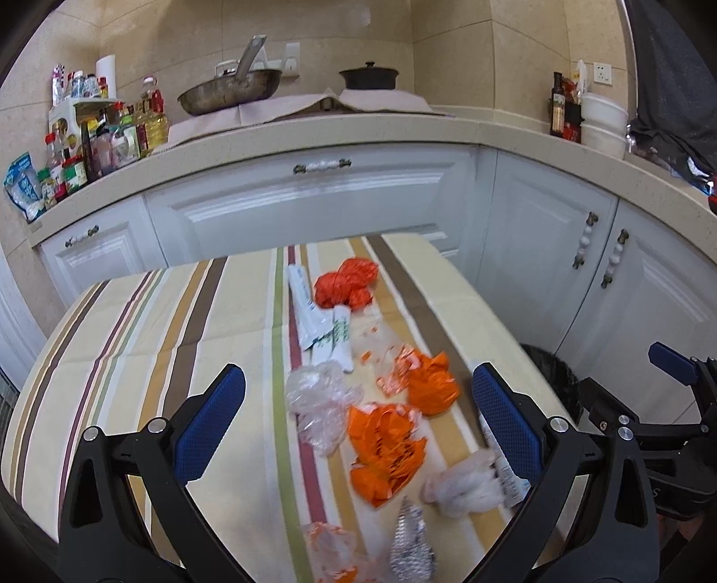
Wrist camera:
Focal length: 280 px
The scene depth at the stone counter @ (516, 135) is 0.465m.
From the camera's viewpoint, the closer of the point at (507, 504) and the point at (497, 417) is the point at (497, 417).
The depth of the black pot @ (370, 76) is 0.646m.
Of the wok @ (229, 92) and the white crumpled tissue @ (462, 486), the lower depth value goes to the white crumpled tissue.
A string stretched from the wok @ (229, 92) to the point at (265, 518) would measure 0.799m.
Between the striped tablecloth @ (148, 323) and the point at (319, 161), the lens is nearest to the striped tablecloth @ (148, 323).
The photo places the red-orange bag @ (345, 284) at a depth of 0.320m.
